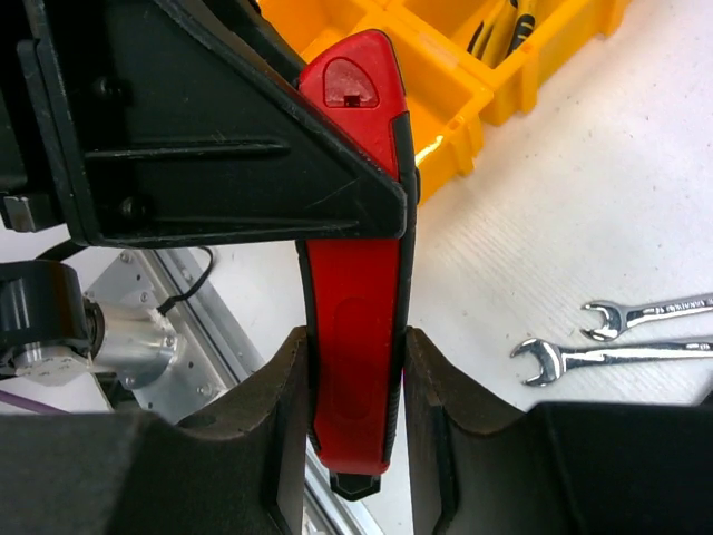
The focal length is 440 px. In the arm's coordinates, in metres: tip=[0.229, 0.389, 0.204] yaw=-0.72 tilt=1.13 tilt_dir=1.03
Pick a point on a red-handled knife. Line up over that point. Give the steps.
Red-handled knife: pixel (354, 334)
Where the gripper would land: (356, 339)
Offset right in the picture ≈ 0.007 m
Offset up in the picture ≈ 0.000 m
Picture right, in the arm's axes = (cos(yaw), sin(yaw)) = (cos(-0.72), sin(-0.72)) = (0.752, -0.659)
Picture up, in the arm's axes = (-sin(yaw), cos(yaw)) = (0.659, 0.752)
Move = offset right × picture right + offset up × picture up = 0.007 × (0.752, -0.659) + 0.000 × (0.659, 0.752) = (0.005, -0.005) m
Goal = tip + move = (0.229, 0.389) + (0.005, -0.005) = (0.234, 0.384) m
Distance to move = √(0.005² + (-0.005)²) = 0.007 m
Already lined up (within 0.02 m)? 0.007 < 0.02, so yes
